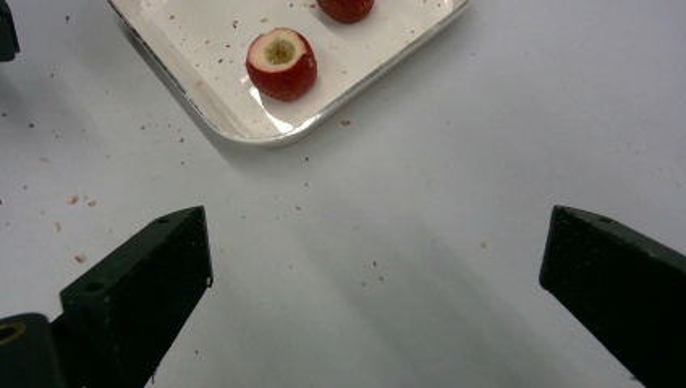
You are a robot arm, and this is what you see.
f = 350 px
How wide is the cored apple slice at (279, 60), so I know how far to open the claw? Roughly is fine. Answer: Close to 3 cm.
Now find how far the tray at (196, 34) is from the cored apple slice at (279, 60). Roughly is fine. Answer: Roughly 6 cm in a straight line.
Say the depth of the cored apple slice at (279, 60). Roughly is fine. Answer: The cored apple slice at (279, 60) sits about 15 cm away.
